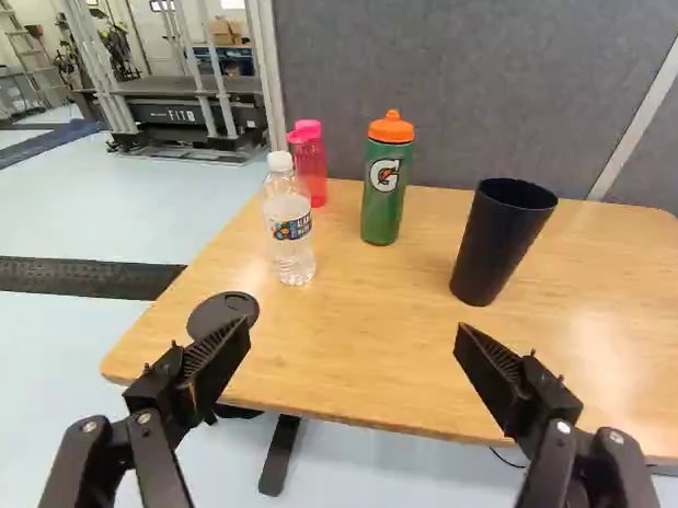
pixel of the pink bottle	(311,169)
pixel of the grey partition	(429,92)
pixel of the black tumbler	(497,245)
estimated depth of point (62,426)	88.2 cm
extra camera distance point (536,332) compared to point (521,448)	23.3 cm
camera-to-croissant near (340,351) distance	can't see any croissant
